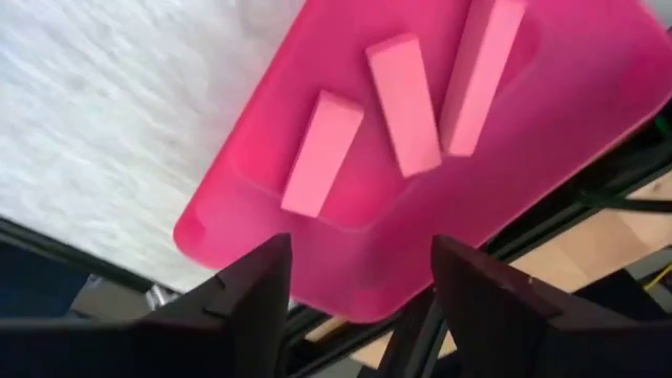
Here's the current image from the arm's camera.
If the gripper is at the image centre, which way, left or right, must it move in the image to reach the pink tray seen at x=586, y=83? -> Right.
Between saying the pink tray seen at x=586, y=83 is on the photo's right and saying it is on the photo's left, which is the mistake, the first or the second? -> The second.
